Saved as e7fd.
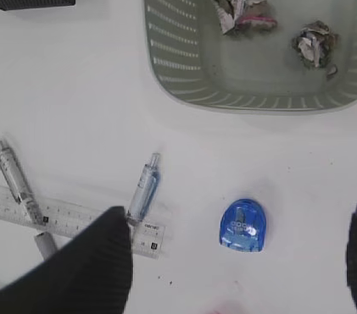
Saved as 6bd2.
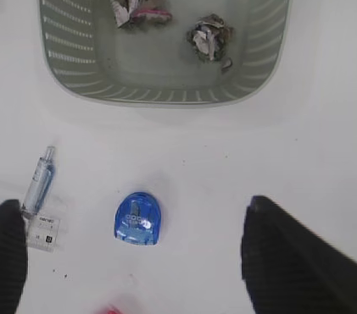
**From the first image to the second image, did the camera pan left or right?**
right

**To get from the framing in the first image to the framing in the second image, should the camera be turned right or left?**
right

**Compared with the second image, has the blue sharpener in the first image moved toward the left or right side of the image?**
right

